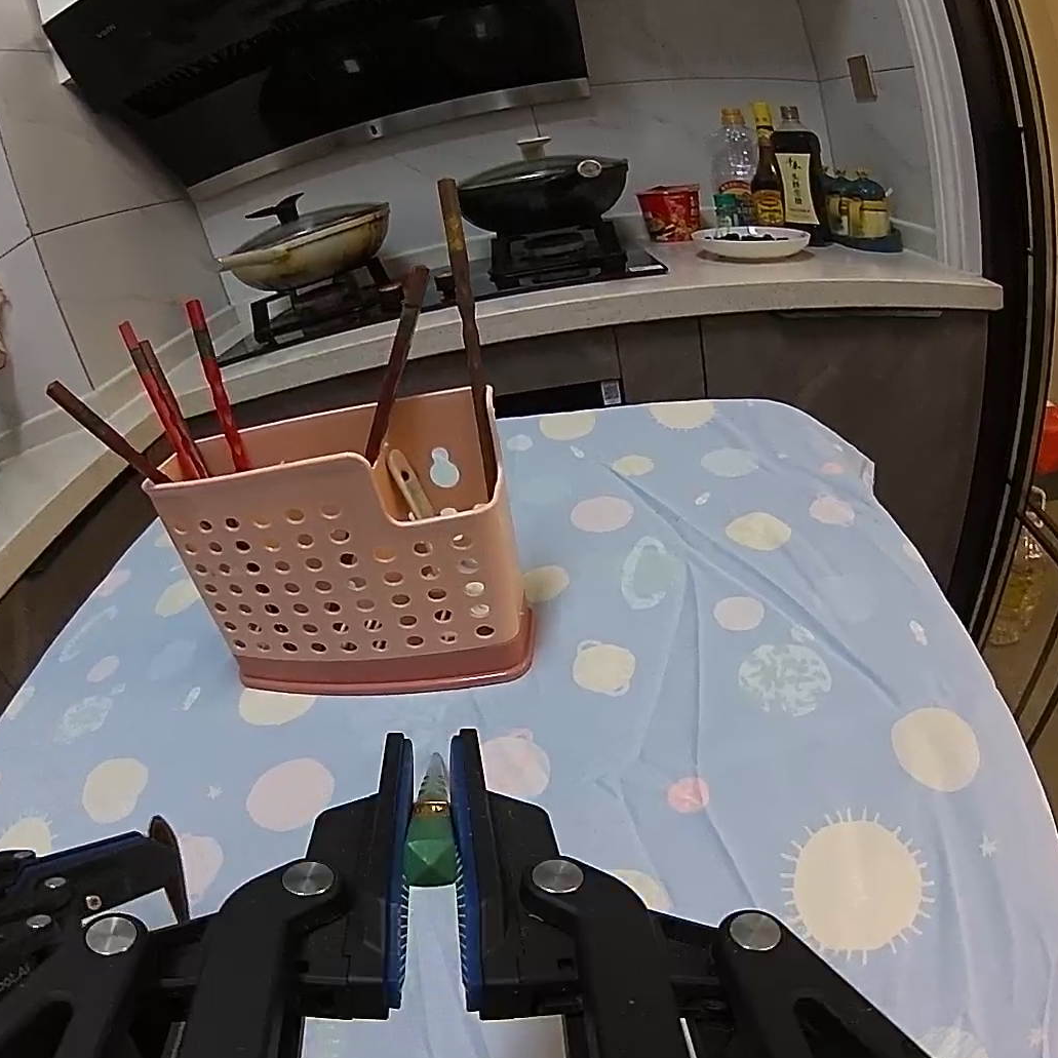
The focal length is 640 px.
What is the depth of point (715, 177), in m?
1.024
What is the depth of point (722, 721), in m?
0.282
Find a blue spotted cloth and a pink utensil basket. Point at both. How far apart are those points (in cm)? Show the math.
Blue spotted cloth: pixel (757, 711), depth ≈ 28.1 cm
Pink utensil basket: pixel (324, 586), depth ≈ 32.7 cm
Difference across the image ≈ 22.4 cm
Depth difference = 32.7 − 28.1 = 4.6 cm
Total distance = √(difference across the image² + depth difference²) = √(22.4² + 4.6²) = 22.9 cm
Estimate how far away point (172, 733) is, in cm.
37.2
